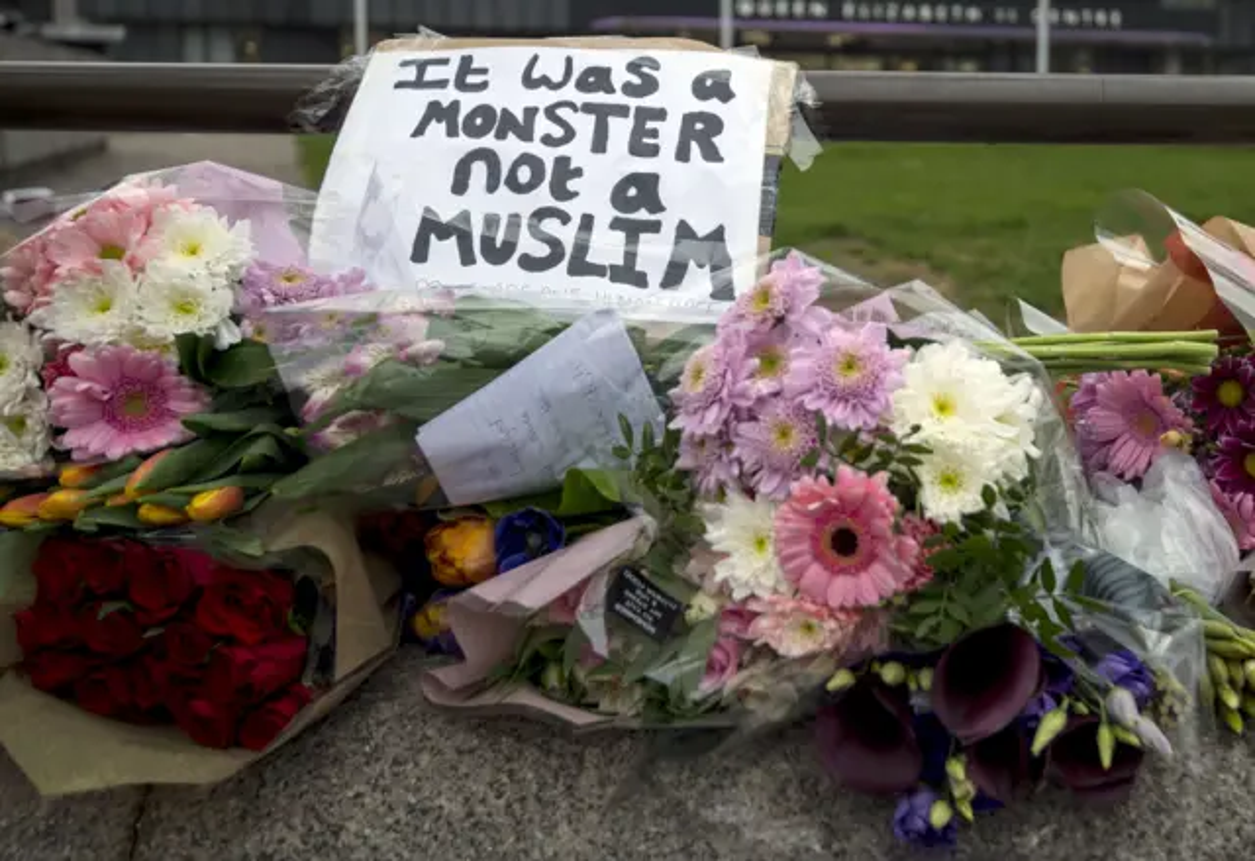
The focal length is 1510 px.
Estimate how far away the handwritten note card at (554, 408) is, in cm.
147.9
